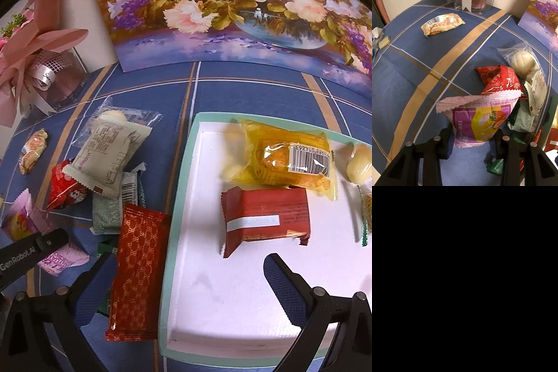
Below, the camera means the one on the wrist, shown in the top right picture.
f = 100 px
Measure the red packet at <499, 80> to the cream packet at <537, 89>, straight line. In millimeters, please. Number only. 65
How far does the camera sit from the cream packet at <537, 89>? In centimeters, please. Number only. 11
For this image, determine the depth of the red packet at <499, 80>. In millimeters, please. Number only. 118
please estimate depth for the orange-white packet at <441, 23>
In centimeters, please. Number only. 17
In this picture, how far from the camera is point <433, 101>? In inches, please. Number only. 6
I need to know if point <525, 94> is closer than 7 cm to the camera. Nope.
